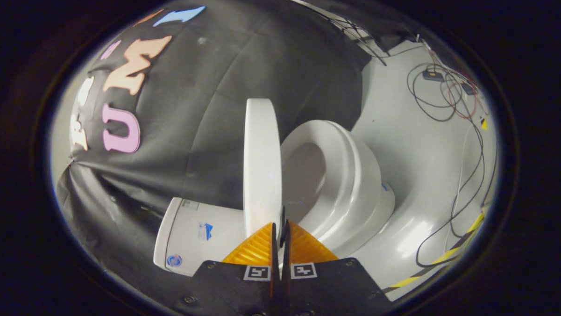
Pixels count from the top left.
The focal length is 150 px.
Query: How far away from the viewer does the tank located at (195, 232) sit?
A: 5.6 cm
B: 10.3 cm
C: 35.1 cm
D: 19.0 cm
Result: C: 35.1 cm
Query: Calculate the distance from the black cloth wall located at (200, 108) to the tank located at (195, 232).
A: 37.5 cm
B: 52.6 cm
C: 73.9 cm
D: 103.6 cm
Result: B: 52.6 cm
Query: From the camera, how far is the black cloth wall located at (200, 108)?
A: 147.2 cm
B: 32.7 cm
C: 89.2 cm
D: 54.0 cm
Result: D: 54.0 cm
Query: How far away from the viewer does pixel (196, 134) sit?
A: 59.2 cm
B: 35.7 cm
Result: A: 59.2 cm
Query: I'd like to know how much farther pixel (405, 184) is than pixel (186, 239) from where the camera is.
A: 6.6 cm
B: 12.5 cm
Result: A: 6.6 cm
Query: Estimate depth: pixel (322, 252).
A: 8.5 cm
B: 4.6 cm
Result: A: 8.5 cm
Query: I'd like the distance from the camera to pixel (353, 96).
A: 40.2 cm
B: 64.9 cm
Result: B: 64.9 cm
Query: camera to pixel (161, 181) distance pls
A: 117.5 cm
B: 65.5 cm
Result: B: 65.5 cm
